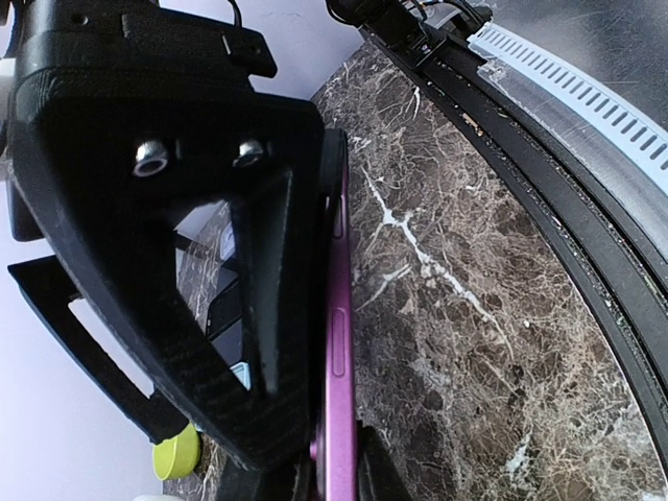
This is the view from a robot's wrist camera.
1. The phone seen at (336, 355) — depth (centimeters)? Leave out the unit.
8.4
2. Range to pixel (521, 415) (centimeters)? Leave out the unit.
18.8
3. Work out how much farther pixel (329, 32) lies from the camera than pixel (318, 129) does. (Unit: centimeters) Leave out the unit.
53.4
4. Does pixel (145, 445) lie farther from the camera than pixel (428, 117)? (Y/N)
Y.
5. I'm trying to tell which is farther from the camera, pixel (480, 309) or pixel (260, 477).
pixel (480, 309)
